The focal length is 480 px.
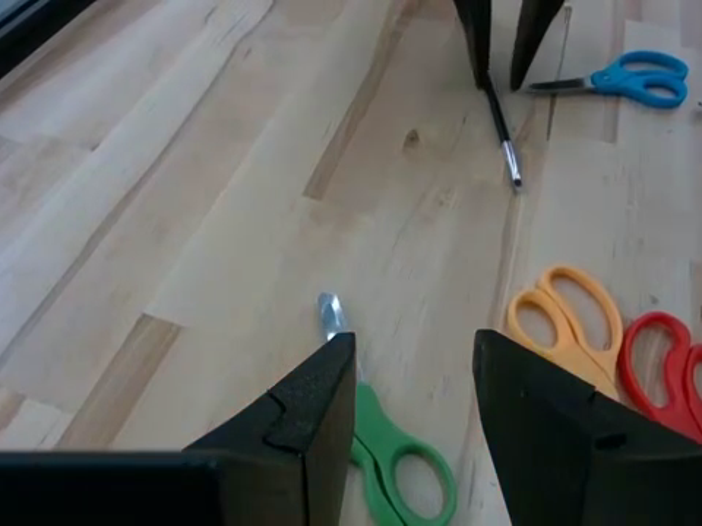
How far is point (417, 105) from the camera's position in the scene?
32.3cm

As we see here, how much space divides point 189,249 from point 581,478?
0.235 m

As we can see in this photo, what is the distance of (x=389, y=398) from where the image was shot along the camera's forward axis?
216 millimetres

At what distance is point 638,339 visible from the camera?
0.230 meters

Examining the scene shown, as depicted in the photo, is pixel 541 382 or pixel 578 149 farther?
pixel 578 149

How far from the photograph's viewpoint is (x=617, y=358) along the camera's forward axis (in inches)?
8.83

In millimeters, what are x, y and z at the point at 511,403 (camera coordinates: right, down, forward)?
(28, 25, 82)

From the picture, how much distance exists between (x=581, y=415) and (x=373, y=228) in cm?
20.8

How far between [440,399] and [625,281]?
12.4cm

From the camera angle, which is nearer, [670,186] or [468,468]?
[468,468]

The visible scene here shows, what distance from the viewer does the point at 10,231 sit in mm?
266

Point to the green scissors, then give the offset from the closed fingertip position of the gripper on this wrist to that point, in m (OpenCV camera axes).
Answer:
(391,460), offset (0.002, 0.063, 0.087)

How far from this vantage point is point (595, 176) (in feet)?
0.951

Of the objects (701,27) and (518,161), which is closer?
(518,161)

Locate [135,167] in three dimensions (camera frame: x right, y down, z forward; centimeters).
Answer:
(-13.0, -5.8, 29.2)

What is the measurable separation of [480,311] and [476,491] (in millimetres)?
85

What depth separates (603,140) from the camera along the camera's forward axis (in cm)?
30.7

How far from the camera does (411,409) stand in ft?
0.700
